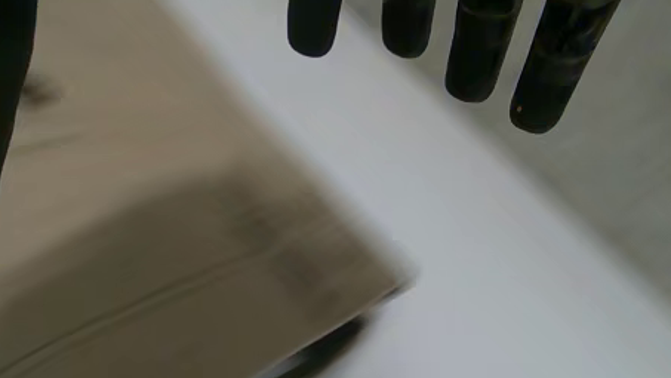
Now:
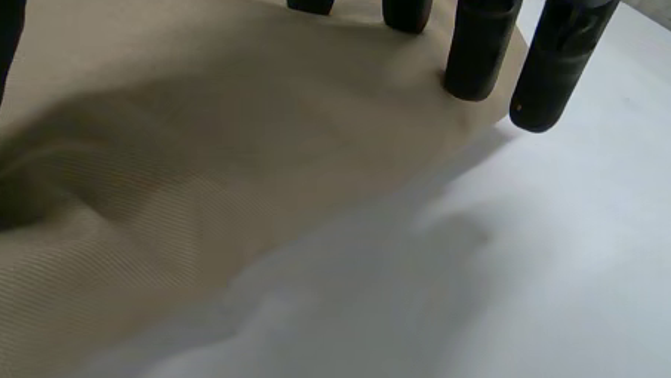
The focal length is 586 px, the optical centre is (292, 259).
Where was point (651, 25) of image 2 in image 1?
[354, 20]
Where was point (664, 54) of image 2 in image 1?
[356, 45]
